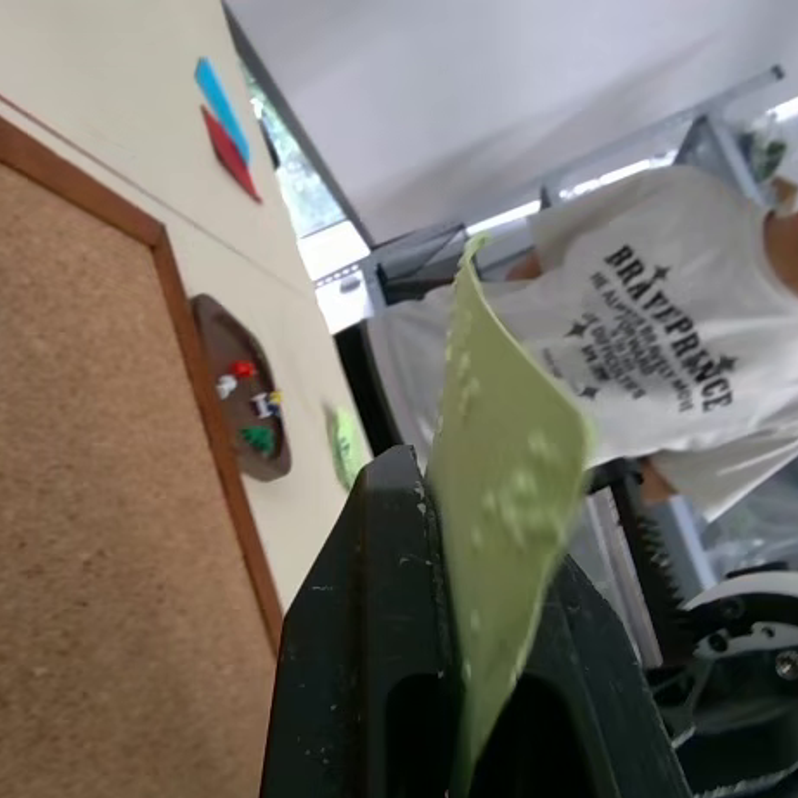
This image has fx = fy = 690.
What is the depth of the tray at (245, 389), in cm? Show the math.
True size ≈ 9.9 cm
Edges: (216, 300), (275, 479)
Apparent size = sqrt((275 - 216)^2 + (479 - 300)^2) = 188 px
Distance from the camera = focal length * true size / apparent size = 690 * 9.9 / 188 = 36.3 cm
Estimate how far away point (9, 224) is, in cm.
20.8
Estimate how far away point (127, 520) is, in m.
0.21
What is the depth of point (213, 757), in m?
0.21
